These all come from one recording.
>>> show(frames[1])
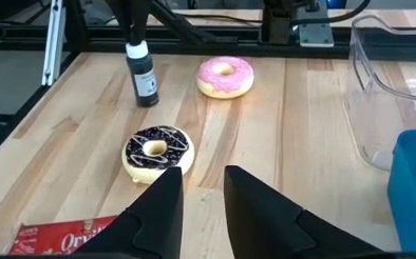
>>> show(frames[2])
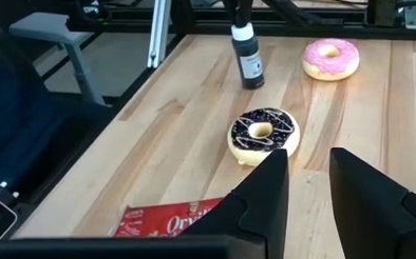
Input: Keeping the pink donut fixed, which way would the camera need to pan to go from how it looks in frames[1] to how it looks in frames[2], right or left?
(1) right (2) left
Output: 2
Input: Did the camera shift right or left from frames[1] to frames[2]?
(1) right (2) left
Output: 2
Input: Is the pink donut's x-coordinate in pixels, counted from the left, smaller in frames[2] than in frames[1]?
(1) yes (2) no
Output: 2
